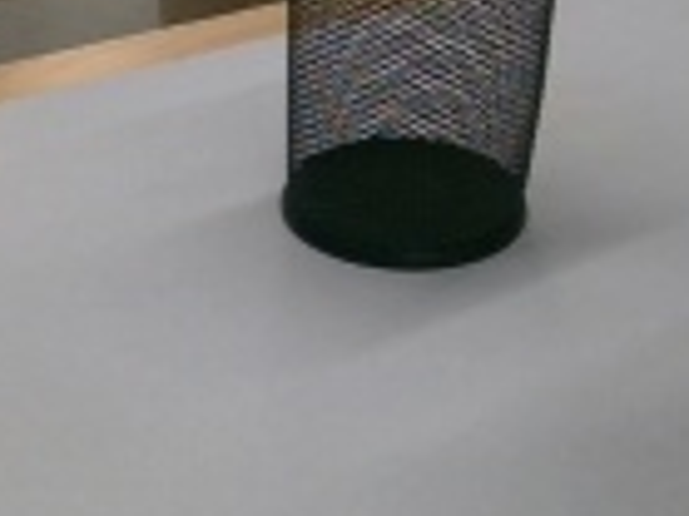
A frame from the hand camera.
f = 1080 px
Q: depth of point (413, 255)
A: approx. 341 mm
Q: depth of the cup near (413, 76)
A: approx. 311 mm
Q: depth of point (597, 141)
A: approx. 426 mm
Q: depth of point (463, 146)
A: approx. 326 mm
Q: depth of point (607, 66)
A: approx. 492 mm
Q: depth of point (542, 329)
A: approx. 317 mm
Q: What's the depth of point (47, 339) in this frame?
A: approx. 305 mm
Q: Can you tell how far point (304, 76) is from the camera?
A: approx. 330 mm
